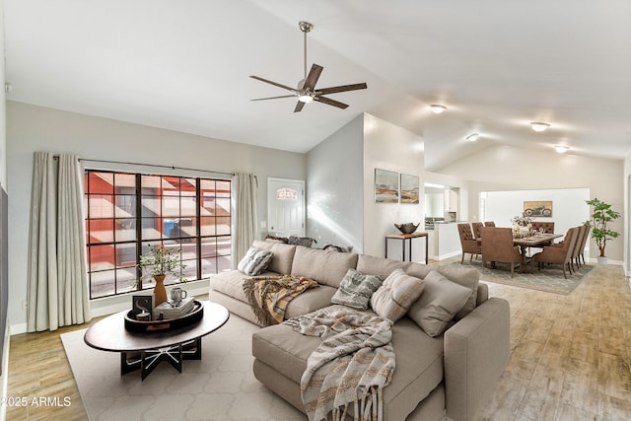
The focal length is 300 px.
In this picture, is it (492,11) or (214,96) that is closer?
(492,11)

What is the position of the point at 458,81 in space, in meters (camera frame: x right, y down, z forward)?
(1.84, -1.65, 3.86)

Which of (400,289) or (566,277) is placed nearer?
(400,289)

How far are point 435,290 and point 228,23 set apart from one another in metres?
3.14

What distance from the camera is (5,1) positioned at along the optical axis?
91.5 inches

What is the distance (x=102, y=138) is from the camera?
404cm

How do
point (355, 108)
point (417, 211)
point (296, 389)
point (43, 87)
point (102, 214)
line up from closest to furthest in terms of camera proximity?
point (296, 389)
point (43, 87)
point (102, 214)
point (355, 108)
point (417, 211)

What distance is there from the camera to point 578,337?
10.7ft

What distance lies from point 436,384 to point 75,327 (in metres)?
4.08

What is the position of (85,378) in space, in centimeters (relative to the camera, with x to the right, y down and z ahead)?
(-195, 142, 255)

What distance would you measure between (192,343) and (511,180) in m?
9.68

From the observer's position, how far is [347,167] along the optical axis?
5.68 metres

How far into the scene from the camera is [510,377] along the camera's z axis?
251 centimetres

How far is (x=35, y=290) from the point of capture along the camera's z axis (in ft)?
11.5

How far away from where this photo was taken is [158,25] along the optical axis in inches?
111

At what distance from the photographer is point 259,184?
5.79 meters

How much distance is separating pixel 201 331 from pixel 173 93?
2.97 meters

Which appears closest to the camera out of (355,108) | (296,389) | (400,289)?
(296,389)

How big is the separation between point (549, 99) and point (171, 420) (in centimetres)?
499

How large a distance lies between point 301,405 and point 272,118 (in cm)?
413

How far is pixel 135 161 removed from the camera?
4.31 meters

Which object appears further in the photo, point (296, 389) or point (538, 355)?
point (538, 355)

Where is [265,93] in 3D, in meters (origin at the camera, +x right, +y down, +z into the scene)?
(-0.70, -1.65, 4.24)
